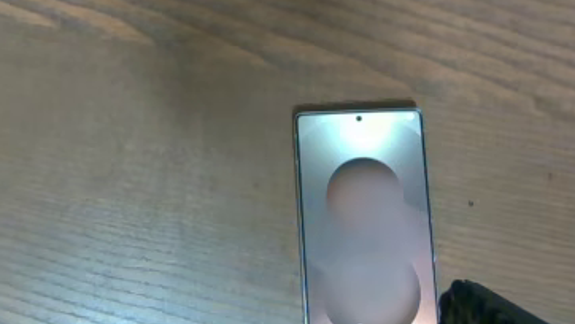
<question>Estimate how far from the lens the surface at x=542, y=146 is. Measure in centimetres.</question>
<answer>It's about 34.2 centimetres away.</answer>
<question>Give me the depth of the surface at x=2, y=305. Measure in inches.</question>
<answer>I'd say 11.0 inches.</answer>
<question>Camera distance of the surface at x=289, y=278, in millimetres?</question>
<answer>The camera is 310 millimetres from the surface at x=289, y=278.</answer>
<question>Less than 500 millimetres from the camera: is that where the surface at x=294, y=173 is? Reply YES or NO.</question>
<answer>YES</answer>
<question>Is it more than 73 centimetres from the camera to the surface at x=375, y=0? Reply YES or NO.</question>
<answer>NO</answer>
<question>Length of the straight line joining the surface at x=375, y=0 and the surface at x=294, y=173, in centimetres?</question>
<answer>I get 12.2 centimetres.</answer>
